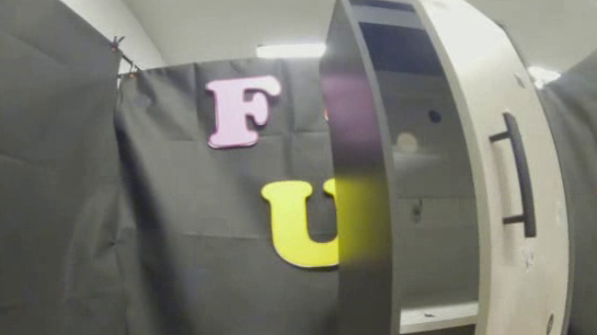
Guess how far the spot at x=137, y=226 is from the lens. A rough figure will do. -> 42 inches
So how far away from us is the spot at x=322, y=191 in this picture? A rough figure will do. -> 48 inches
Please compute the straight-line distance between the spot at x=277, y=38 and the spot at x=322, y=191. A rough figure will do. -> 102 inches
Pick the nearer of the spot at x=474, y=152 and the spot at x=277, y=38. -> The spot at x=474, y=152
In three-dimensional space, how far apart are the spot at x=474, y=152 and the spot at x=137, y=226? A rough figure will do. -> 43 inches
